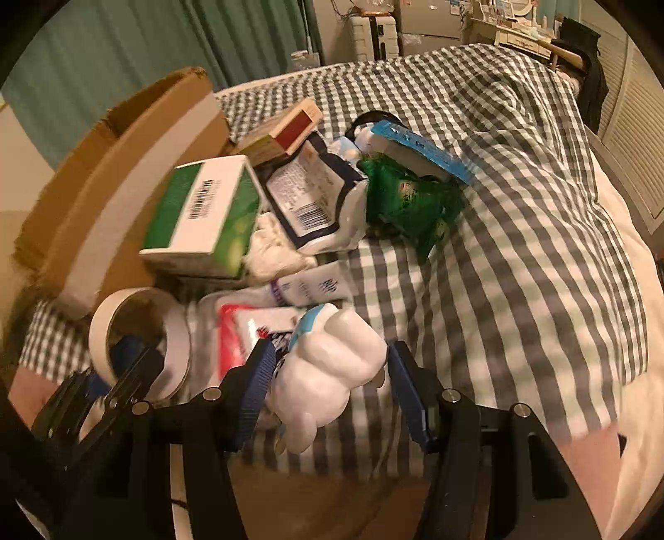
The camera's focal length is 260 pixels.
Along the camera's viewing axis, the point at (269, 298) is 7.0 inches out.
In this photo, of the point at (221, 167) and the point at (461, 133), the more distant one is the point at (461, 133).
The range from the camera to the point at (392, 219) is 7.7 inches.
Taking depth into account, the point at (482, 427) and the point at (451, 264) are 5.0 inches apart.
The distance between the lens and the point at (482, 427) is 2.4 inches.
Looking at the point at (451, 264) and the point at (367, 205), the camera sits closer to the point at (451, 264).
